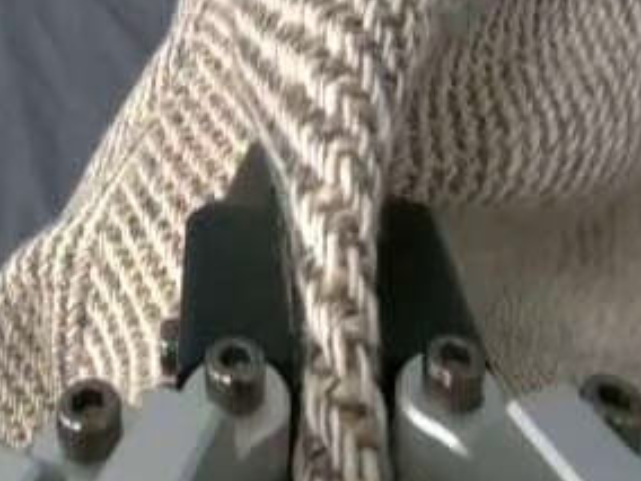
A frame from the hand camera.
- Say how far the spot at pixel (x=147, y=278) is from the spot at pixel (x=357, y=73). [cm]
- 5.6 cm or so.
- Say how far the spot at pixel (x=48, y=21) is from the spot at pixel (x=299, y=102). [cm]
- 41.1 cm or so.
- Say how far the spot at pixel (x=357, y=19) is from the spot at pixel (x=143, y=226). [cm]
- 5.9 cm or so.
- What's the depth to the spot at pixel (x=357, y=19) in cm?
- Somewhere near 11.9 cm.
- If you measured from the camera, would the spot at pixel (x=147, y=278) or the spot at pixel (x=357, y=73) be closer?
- The spot at pixel (x=357, y=73), by the look of it.
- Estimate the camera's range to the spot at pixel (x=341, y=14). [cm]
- It's 11.9 cm away.
